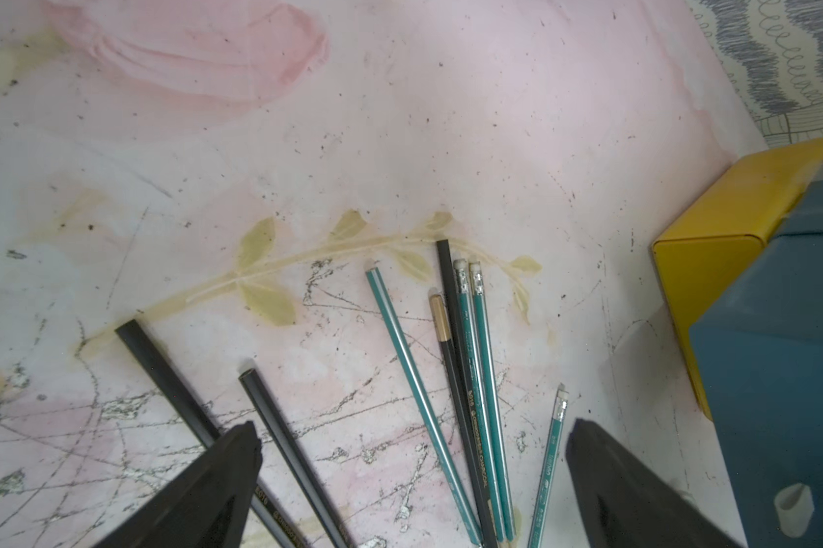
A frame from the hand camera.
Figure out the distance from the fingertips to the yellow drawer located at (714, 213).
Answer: ~330 millimetres
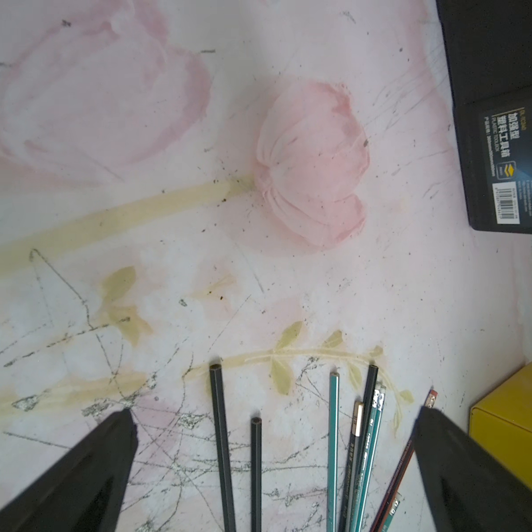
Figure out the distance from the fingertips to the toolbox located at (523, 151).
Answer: ~313 millimetres
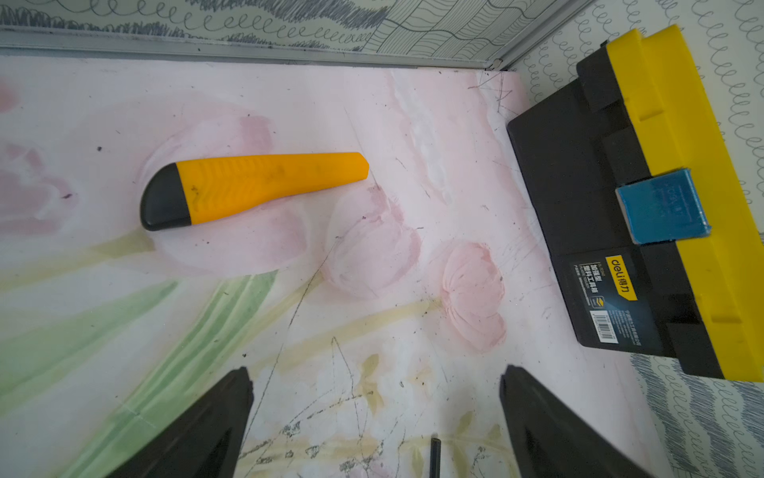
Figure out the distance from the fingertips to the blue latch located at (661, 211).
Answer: ~364 millimetres
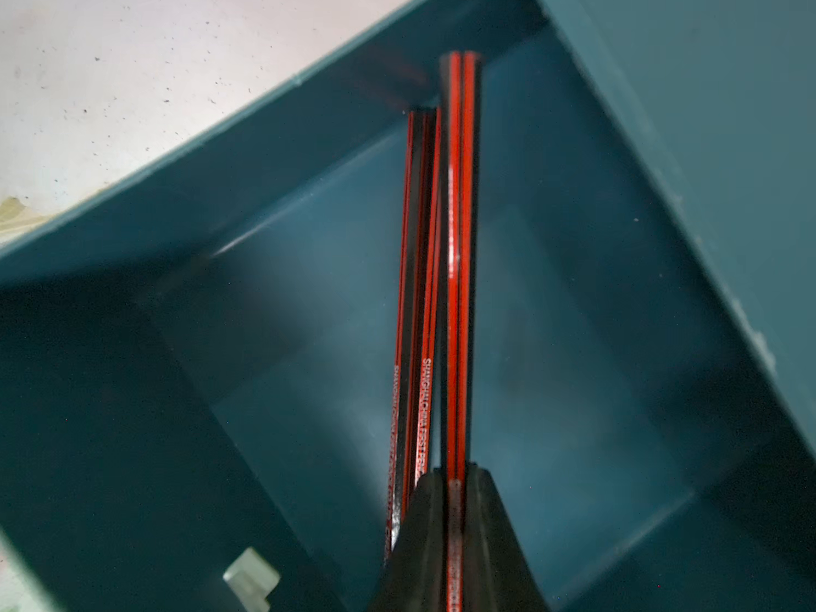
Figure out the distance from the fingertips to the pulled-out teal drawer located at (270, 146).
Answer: ~95 millimetres
